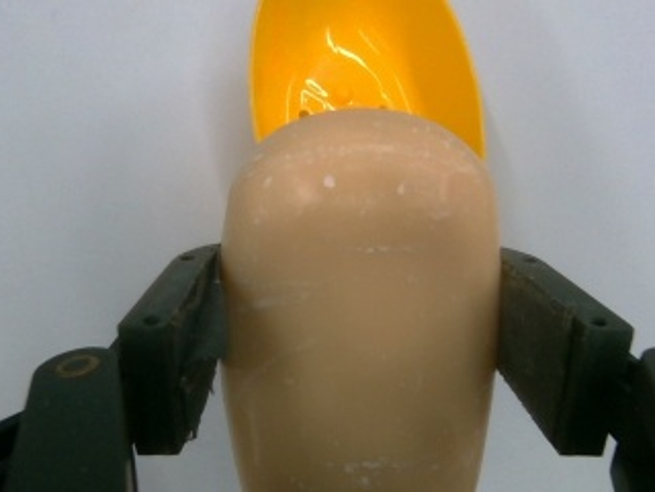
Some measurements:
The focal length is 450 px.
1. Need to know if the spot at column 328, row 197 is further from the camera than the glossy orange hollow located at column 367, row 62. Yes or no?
No
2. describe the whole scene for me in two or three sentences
Two dark gripper fingers are closed on the sides of a smooth tan object with a rounded end and light scuff marks. Beyond it is a glossy yellow-orange hollow piece, partly hidden by the tan object. The background is a plain pale grey-white surface.
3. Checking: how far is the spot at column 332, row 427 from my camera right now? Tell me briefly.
The spot at column 332, row 427 sits about 83 millimeters away.
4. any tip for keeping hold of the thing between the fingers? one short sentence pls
Keep both fingers pressed evenly on its sides, since the smooth rounded surface could slip.
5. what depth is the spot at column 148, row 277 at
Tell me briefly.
About 179 millimeters from the camera.
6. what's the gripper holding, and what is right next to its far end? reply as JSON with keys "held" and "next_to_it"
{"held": "smooth tan rounded object", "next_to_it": "shiny yellow-orange hollow piece"}
